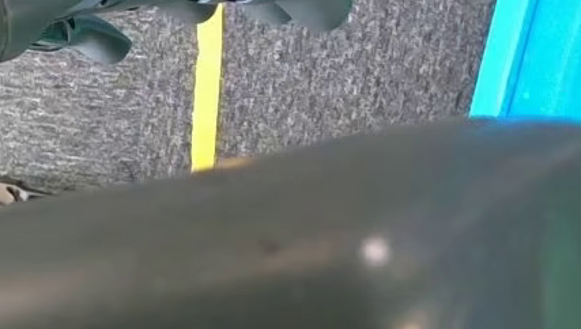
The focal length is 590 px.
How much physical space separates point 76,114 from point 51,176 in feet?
0.20

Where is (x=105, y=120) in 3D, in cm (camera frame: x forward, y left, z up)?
(49.5, 16.2, 3.9)

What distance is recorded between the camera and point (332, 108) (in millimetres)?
525

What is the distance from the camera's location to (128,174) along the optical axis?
1.666ft

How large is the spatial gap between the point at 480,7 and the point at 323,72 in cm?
14.6

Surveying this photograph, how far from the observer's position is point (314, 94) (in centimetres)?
52.0

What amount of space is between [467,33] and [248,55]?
0.19 metres

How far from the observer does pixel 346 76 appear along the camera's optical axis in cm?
52.2

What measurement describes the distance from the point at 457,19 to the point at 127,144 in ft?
1.01

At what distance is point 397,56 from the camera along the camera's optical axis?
20.77 inches

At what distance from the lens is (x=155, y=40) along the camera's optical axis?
48.8 centimetres

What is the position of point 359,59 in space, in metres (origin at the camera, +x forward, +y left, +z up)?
(0.522, -0.058, 0.091)

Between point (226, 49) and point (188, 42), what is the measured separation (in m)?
0.03

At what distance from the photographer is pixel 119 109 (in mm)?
495

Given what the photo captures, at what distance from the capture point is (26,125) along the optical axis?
48.4 cm

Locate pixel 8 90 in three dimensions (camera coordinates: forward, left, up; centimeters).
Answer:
(47.5, 24.2, 6.4)

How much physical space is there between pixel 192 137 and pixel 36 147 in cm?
13.8

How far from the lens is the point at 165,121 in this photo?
0.50 meters
